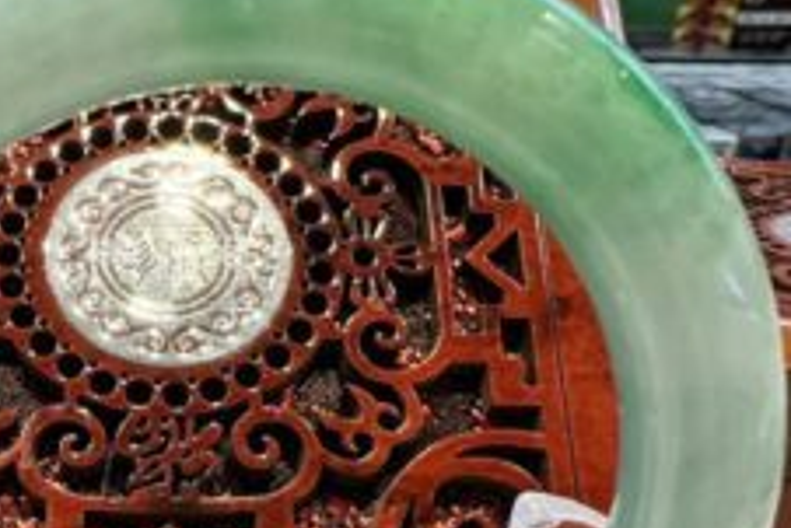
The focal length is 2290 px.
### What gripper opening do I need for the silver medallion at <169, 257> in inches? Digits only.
0.8

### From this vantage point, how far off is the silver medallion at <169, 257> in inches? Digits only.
7.7

